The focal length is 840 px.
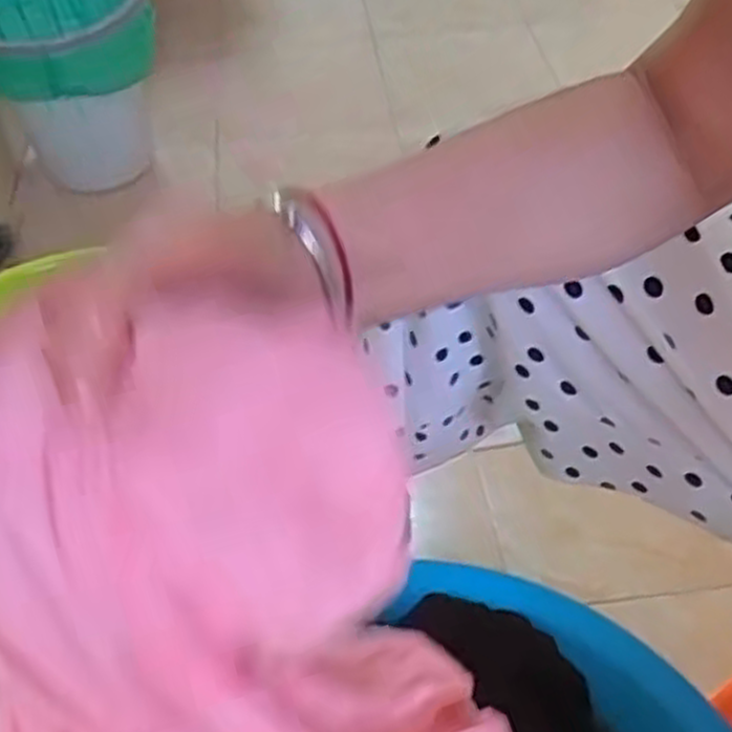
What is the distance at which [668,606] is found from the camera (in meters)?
0.806

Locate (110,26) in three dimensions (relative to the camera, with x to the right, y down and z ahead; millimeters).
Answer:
(-332, -441, 1096)

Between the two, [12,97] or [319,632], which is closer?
[319,632]

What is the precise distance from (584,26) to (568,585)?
135.8cm

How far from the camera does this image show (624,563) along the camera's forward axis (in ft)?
2.752

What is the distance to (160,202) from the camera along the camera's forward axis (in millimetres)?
1375

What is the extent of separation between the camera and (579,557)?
33.65 inches

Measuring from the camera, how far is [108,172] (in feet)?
4.189

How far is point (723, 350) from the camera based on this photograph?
1.545 feet

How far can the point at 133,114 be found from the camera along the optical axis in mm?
1234

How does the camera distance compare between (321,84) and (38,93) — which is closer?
(38,93)

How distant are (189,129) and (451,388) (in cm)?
87.0

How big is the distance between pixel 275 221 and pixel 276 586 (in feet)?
0.455

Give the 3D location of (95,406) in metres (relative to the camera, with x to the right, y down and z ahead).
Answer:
(-0.069, 0.010, 0.215)

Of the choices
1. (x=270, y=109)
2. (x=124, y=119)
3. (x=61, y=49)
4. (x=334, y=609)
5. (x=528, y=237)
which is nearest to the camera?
(x=334, y=609)

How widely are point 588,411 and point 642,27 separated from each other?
1570 mm

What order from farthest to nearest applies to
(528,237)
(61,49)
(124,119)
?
(124,119)
(61,49)
(528,237)

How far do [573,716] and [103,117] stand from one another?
1.001 m

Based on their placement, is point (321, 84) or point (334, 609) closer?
point (334, 609)

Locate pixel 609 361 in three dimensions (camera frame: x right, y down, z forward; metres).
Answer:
(0.148, -0.003, 0.508)

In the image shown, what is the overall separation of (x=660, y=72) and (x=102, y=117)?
1008 millimetres

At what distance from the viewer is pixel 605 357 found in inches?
20.05

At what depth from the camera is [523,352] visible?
1.785 feet
